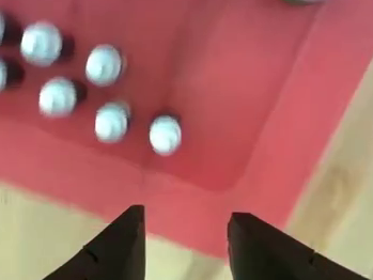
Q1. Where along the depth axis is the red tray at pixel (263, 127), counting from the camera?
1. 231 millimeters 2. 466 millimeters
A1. 1.

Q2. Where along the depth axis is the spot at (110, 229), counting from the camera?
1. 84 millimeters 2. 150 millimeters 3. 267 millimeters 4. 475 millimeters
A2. 1.

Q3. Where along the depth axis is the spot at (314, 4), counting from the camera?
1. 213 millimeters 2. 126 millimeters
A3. 1.

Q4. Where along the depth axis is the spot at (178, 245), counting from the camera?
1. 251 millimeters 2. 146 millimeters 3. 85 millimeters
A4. 1.

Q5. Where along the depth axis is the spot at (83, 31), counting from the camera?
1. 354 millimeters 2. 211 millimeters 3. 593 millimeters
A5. 2.

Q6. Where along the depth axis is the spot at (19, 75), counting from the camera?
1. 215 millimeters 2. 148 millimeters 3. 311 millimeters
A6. 1.

